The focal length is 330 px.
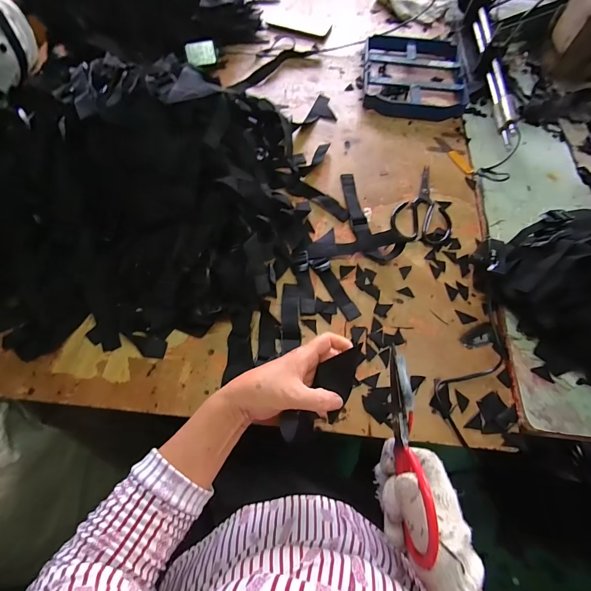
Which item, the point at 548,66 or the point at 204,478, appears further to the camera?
the point at 548,66

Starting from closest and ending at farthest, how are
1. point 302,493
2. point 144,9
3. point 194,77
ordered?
point 302,493 < point 194,77 < point 144,9

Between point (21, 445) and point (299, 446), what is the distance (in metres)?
0.410

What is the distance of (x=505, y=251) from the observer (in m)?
0.519

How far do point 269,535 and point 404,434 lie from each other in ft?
0.596

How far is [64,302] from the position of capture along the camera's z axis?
492 mm

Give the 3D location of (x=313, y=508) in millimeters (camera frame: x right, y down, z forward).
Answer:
(21, 252, 389)

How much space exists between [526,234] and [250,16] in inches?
32.51

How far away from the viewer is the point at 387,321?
0.514m

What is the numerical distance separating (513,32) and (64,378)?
1.044 m

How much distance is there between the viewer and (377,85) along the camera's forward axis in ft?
2.408

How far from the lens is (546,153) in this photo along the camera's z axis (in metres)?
0.673

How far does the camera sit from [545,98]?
69.6 cm

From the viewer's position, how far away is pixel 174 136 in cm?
45.3

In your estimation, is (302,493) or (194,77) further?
(194,77)

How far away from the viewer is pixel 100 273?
0.500m

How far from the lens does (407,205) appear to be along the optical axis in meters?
0.603

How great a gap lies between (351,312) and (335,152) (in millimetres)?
348

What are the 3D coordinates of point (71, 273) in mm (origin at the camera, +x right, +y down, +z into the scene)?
(-338, -34, 495)

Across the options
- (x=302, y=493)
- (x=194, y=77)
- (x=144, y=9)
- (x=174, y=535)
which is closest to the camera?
(x=174, y=535)

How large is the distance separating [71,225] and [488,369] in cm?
65.4

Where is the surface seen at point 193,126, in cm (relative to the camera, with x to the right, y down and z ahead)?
(-14.2, -23.6, 45.9)
